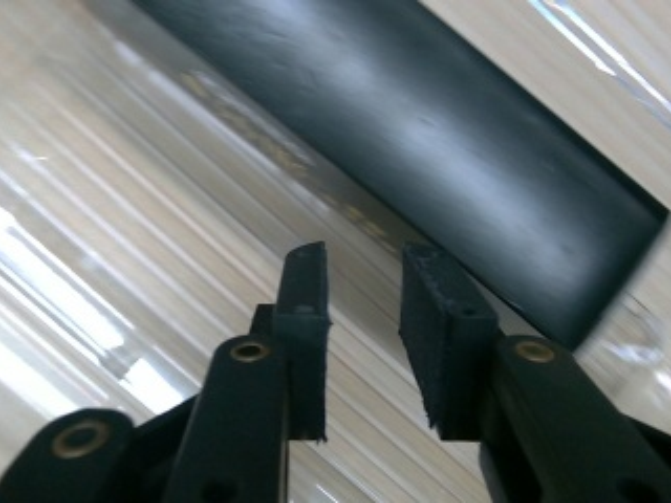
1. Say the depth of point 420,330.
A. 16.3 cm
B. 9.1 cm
B
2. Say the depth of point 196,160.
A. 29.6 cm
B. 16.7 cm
B
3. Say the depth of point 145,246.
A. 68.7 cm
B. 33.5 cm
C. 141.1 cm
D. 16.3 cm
D
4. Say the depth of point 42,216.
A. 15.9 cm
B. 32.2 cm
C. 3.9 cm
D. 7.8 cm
A
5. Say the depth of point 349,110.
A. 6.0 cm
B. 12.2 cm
B
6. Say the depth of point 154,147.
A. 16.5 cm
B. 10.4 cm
A
